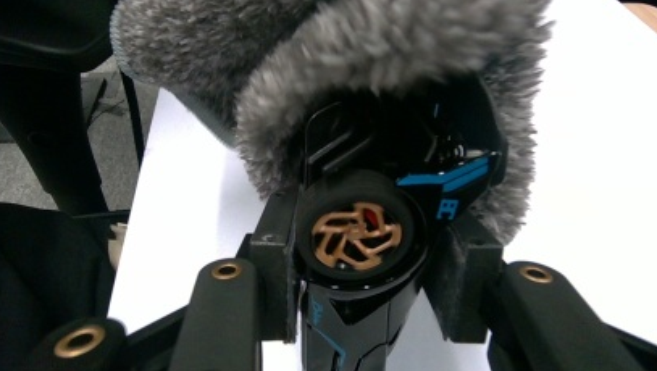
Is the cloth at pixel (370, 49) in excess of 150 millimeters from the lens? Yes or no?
no

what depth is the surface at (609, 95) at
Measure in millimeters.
about 313 millimeters

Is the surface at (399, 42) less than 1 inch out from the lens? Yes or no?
no

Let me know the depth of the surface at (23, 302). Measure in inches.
about 8.9 inches

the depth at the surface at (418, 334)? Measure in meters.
about 0.182 meters

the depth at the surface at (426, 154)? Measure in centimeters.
about 7.2 centimeters

